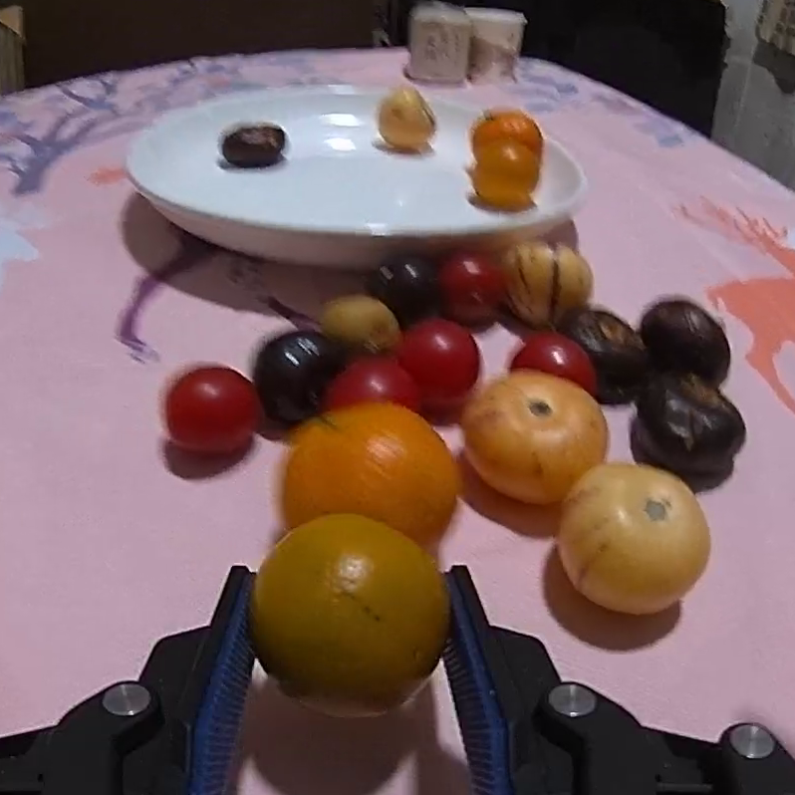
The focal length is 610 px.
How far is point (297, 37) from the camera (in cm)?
122.0
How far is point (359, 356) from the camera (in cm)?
20.8
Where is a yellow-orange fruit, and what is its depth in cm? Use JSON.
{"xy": [350, 613], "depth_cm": 9.5}
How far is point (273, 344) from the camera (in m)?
0.20
